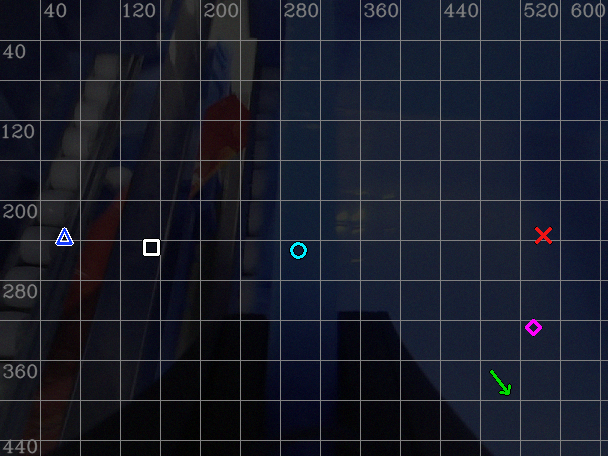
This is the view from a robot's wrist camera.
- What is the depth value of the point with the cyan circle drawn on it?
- 11.0 centimetres
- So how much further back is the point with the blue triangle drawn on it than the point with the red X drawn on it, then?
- 8.6 centimetres
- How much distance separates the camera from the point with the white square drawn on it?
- 33.7 centimetres
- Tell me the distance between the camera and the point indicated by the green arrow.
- 26.5 centimetres
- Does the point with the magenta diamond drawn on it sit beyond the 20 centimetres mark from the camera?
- yes
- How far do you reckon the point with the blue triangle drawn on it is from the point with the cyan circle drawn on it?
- 34.7 centimetres
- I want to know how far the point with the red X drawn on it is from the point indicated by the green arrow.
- 10.7 centimetres
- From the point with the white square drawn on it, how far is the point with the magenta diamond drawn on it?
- 25.5 centimetres
